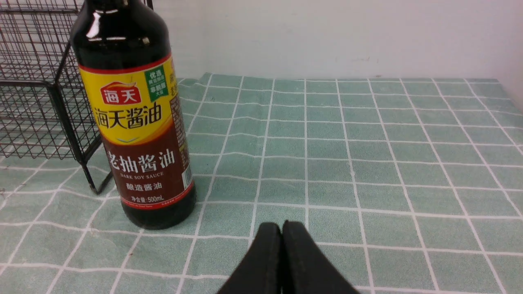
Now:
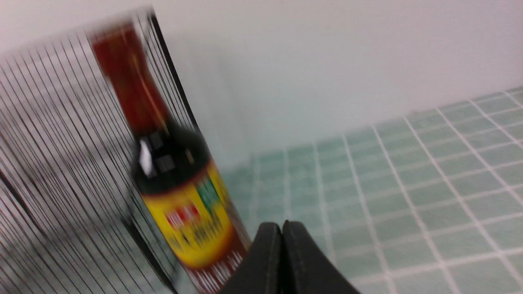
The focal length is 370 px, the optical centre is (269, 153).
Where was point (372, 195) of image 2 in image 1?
[316, 138]
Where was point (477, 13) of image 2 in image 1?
out of view
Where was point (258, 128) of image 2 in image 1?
[224, 42]
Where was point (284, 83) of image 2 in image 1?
[264, 2]
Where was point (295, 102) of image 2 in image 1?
[270, 26]
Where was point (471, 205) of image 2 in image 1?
[402, 169]
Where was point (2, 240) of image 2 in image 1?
out of view
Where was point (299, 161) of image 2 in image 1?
[255, 90]
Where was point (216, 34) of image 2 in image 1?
out of view
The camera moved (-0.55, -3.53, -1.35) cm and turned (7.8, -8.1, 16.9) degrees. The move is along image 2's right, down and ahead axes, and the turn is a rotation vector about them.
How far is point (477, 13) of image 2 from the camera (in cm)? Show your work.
Match in image 1: out of view, so can't triangulate
Estimated depth: about 48.9 cm
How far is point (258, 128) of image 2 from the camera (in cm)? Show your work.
Match in image 1: (224, 42)
Lens distortion: small
Corrected for the turn = (224, 42) rotated by (-7.8, 8.1, -16.9) degrees = (255, 105)
Shift in y = 105 - 128 = -23 px
Pixels from centre = 105 - 153 = -48 px
Depth = (focal length * move down - pixels from centre * move ahead) / shift = (370 * (-3.53) - (-48) * (-1.35)) / (-23) = (-1306.1 - 64.8) / (-23) = -1370.9 / (-23) = 59.6 cm
